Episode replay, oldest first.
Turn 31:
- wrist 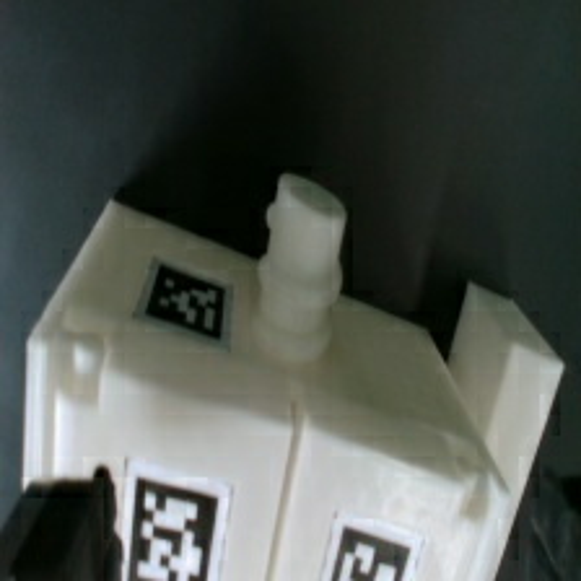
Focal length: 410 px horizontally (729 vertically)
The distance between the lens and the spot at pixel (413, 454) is 11 centimeters.
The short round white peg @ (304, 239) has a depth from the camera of 11 centimeters.
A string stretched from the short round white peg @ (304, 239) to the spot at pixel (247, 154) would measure 4 centimeters.
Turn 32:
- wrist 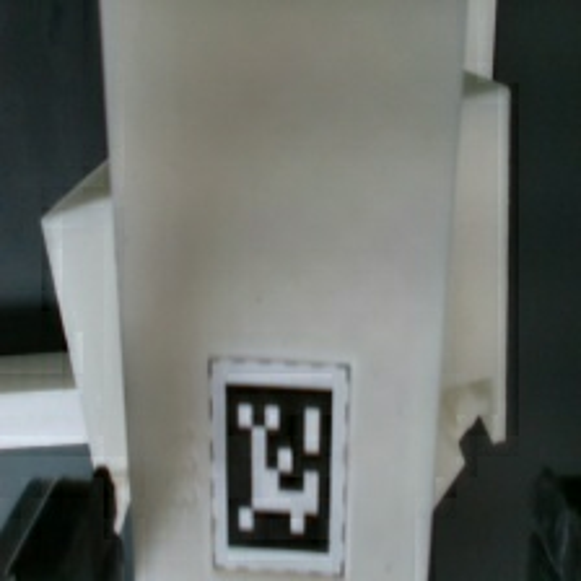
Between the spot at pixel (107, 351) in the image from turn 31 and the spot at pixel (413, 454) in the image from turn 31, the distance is 8 centimeters.
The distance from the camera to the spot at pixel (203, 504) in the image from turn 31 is 10 centimeters.
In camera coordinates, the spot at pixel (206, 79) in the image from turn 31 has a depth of 13 centimeters.
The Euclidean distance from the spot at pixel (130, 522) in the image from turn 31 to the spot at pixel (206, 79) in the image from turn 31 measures 8 centimeters.
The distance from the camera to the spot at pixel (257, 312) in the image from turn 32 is 8 centimeters.
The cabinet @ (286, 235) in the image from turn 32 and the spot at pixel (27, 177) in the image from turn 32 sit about 22 centimeters from each other.
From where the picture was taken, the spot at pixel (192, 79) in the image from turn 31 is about 13 centimeters away.
